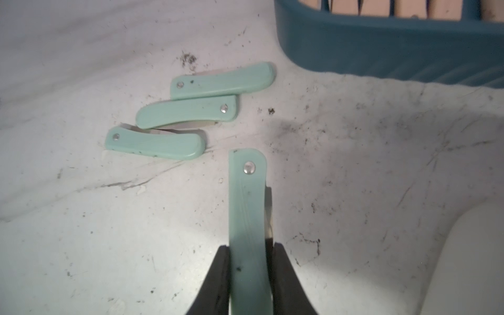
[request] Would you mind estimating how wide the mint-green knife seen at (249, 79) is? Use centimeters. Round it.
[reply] 2 centimeters
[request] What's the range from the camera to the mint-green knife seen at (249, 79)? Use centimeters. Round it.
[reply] 16 centimeters
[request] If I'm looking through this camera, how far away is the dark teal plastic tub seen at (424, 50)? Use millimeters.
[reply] 108 millimeters
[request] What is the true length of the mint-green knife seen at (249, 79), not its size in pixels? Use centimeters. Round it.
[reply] 10 centimeters
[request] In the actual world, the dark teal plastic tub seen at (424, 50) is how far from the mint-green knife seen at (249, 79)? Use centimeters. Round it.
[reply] 12 centimeters
